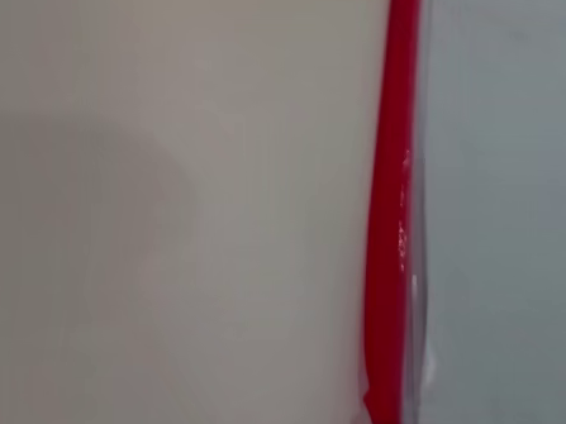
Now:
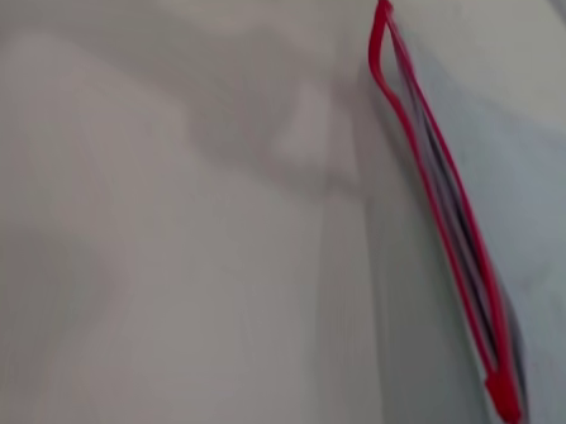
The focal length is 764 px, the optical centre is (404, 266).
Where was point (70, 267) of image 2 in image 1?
[103, 41]
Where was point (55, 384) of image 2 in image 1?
[85, 156]
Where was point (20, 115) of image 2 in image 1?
out of view
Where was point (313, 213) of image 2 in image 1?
[368, 24]
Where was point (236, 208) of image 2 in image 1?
[285, 6]
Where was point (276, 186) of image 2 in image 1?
out of view
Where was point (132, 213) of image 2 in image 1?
out of view
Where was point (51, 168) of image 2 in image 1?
out of view
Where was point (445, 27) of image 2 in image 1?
out of view
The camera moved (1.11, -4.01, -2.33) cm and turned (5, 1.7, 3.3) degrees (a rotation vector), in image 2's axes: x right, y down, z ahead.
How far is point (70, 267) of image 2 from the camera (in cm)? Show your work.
Same point in image 1: (103, 41)
Lens distortion: small
Corrected for the turn = (103, 41) rotated by (-5, -1.7, -3.3) degrees = (73, 128)
Disparity in y = 128 − 267 = -139 px
Pixels from centre = 128 − 266 = -138 px
Depth = (focal length × move down − pixels from centre × move ahead) / disparity = (764 × (-4.01) − (-138) × (-2.33)) / (-139) = (-3063.64 − 321.54) / (-139) = -3385.18 / (-139) = 24.4 cm
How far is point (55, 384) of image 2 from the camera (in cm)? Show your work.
Same point in image 1: (85, 156)
Lens distortion: small
Corrected for the turn = (85, 156) rotated by (-5, -1.7, -3.3) degrees = (57, 242)
Disparity in y = 242 − 384 = -142 px
Pixels from centre = 242 − 266 = -24 px
Depth = (focal length × move down − pixels from centre × move ahead) / disparity = (764 × (-4.01) − (-24) × (-2.33)) / (-142) = (-3063.64 − 55.92) / (-142) = -3119.56 / (-142) = 22.0 cm
